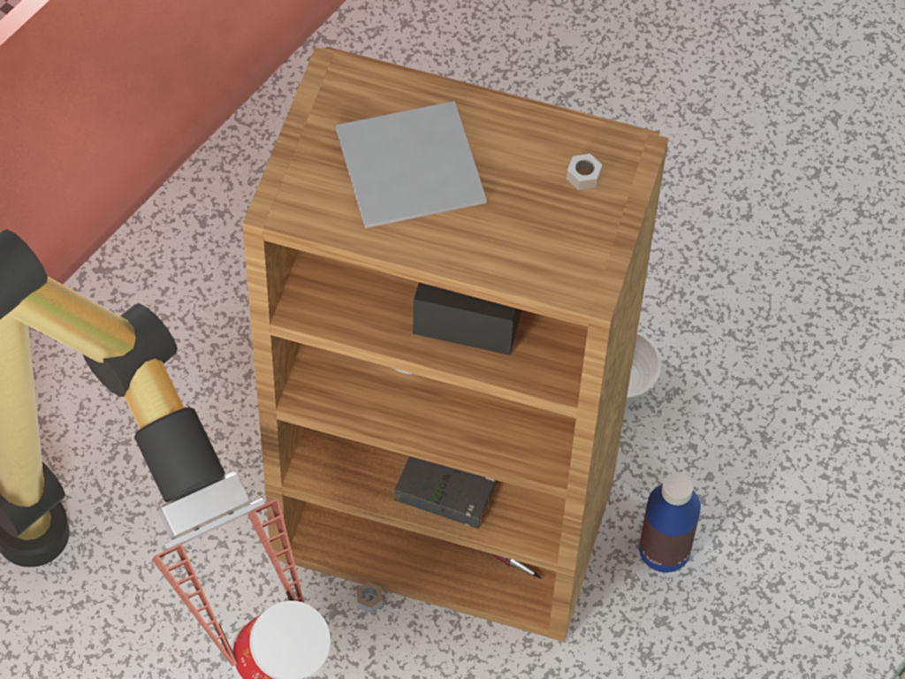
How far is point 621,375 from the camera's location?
7.983ft

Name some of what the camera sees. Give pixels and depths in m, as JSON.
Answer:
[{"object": "tile", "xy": [410, 164], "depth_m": 2.191}]

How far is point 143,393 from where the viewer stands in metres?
2.321

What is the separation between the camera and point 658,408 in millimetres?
2805

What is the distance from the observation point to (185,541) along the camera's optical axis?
2.310m

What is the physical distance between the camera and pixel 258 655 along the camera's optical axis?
7.279ft

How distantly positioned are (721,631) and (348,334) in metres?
0.610

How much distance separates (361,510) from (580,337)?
36.6cm

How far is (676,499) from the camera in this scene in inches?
101.96

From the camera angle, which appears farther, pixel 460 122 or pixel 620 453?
pixel 620 453

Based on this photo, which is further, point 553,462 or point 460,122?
point 553,462

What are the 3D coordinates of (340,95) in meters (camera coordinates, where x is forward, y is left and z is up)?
(2.232, 0.095, 0.208)

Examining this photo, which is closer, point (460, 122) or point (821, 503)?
point (460, 122)

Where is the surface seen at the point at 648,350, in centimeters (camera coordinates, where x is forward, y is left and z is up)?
(281.3, -21.0, -1.2)

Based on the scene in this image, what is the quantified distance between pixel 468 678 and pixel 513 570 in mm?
122

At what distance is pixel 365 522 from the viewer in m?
2.708

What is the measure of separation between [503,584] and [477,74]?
0.658m

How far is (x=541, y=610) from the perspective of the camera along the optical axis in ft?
8.731
